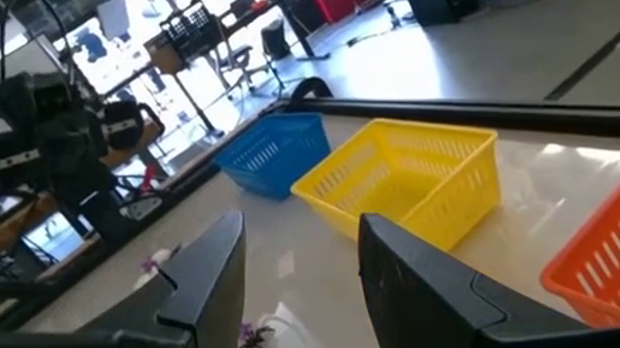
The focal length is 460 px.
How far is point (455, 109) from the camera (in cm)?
50.0
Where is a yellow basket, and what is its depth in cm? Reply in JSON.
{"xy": [411, 171], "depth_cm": 43.1}
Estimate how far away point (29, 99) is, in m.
0.53
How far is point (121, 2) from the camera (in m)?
3.31
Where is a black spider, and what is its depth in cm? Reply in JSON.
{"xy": [251, 334], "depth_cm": 35.6}
